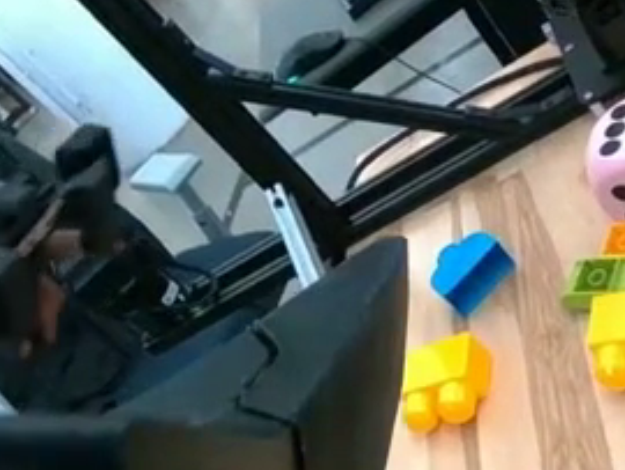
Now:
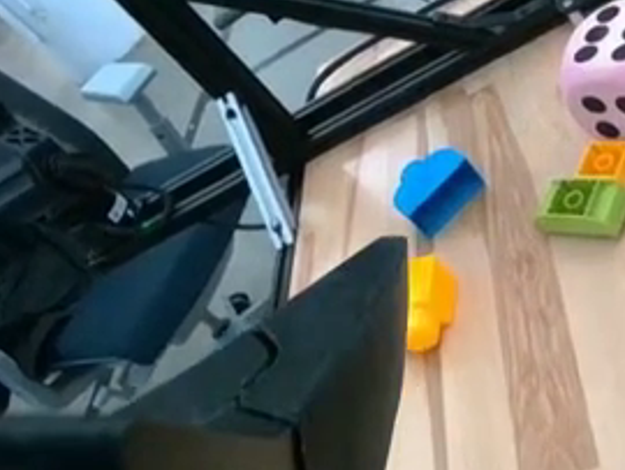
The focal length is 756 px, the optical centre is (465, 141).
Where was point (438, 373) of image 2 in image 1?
[475, 444]
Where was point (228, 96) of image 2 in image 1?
[275, 186]
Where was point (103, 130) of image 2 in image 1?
[147, 218]
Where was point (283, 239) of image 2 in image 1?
hidden
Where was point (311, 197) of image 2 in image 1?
hidden
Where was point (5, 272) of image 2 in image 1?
[53, 357]
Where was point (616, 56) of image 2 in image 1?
out of view
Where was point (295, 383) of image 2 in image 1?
on the gripper
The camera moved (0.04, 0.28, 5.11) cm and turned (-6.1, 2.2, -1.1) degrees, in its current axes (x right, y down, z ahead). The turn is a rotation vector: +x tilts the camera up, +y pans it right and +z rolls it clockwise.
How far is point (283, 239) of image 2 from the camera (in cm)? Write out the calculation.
Match in image 1: hidden, so can't triangulate
Depth ≈ 67.8 cm
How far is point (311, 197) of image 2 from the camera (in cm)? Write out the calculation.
Match in image 1: hidden, so can't triangulate
Depth ≈ 71.0 cm
